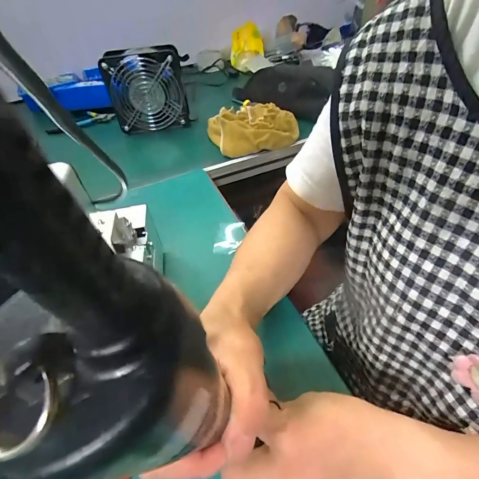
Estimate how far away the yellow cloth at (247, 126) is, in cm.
57.7
